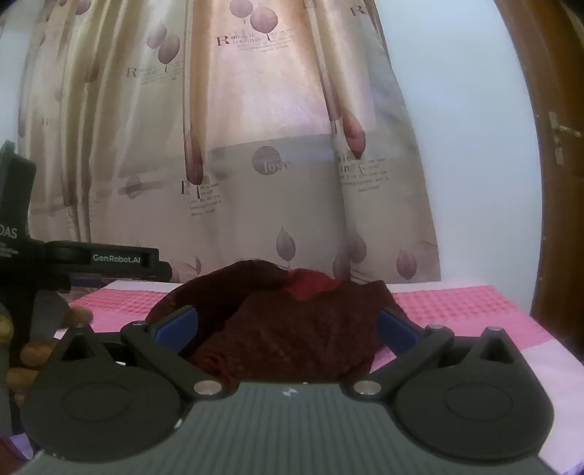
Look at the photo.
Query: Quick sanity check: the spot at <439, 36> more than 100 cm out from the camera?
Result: Nope
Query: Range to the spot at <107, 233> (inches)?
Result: Roughly 30.9 in
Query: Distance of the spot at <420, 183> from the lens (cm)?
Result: Roughly 62.0 cm
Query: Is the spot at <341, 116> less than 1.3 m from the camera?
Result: Yep
